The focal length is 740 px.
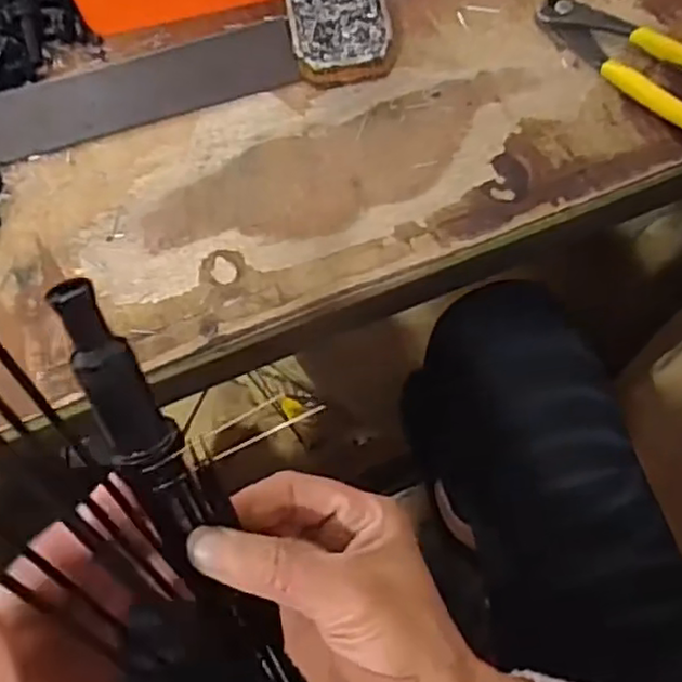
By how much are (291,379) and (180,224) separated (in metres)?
0.702

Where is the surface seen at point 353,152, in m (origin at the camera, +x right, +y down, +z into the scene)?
(0.008, -0.114, 0.444)

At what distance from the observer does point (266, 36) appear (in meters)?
0.455

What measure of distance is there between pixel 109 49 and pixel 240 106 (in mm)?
103

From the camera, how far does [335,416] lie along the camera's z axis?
3.375 feet

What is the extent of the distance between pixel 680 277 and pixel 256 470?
64.9 cm

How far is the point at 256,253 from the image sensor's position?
424 millimetres

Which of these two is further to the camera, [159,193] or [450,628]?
[159,193]

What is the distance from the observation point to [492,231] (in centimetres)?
41.3

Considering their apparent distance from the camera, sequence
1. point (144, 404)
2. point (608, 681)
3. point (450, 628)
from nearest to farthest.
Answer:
point (144, 404), point (450, 628), point (608, 681)

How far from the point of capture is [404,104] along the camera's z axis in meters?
0.453

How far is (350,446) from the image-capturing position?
101.5 cm

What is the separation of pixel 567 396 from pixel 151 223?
0.262 meters

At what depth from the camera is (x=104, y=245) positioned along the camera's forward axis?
43.6 centimetres

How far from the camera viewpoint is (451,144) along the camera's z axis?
0.440 meters

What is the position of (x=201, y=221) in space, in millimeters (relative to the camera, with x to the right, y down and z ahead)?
(-81, -70, 435)

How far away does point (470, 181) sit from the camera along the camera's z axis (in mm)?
427

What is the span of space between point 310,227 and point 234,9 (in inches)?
6.84

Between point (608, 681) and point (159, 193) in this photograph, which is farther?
point (159, 193)

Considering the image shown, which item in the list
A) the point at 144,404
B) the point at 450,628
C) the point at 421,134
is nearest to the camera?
the point at 144,404

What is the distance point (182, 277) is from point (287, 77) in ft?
0.483

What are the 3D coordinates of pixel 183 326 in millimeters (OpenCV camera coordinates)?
(-86, -8, 409)

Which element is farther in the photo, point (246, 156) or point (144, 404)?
point (246, 156)
